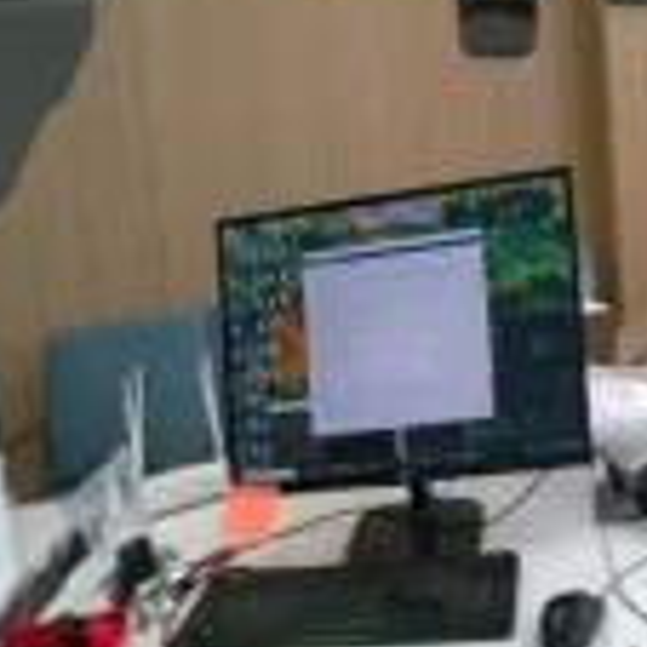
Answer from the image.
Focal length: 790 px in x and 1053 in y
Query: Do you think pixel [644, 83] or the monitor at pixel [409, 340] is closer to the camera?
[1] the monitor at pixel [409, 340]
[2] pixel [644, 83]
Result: 1
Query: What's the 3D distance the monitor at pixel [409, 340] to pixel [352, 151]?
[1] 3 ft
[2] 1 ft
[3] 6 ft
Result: 3
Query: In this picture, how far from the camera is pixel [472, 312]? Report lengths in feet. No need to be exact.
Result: 4 ft.
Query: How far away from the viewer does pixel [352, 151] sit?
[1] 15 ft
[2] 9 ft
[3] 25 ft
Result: 2
